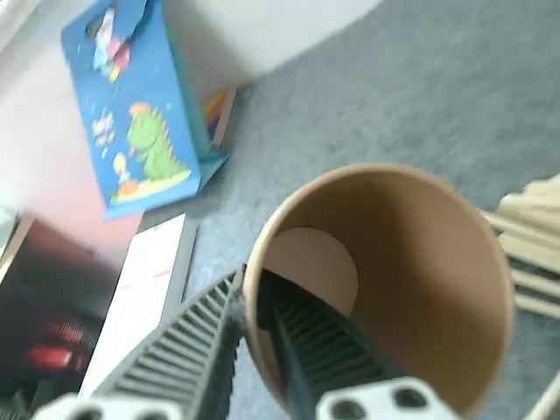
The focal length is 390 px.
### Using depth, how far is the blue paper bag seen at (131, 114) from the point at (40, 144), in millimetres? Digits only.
366

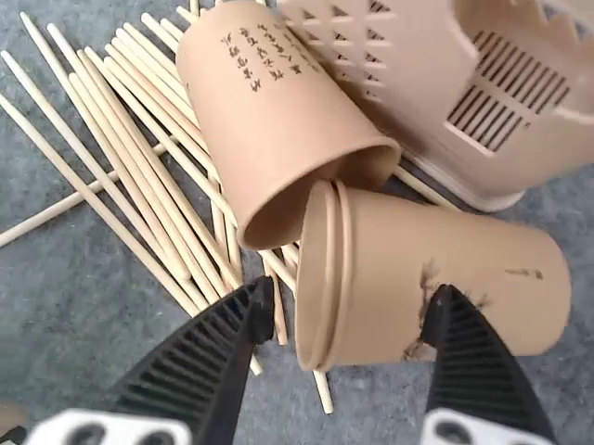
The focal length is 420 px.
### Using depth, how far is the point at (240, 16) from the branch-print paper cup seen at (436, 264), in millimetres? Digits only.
123

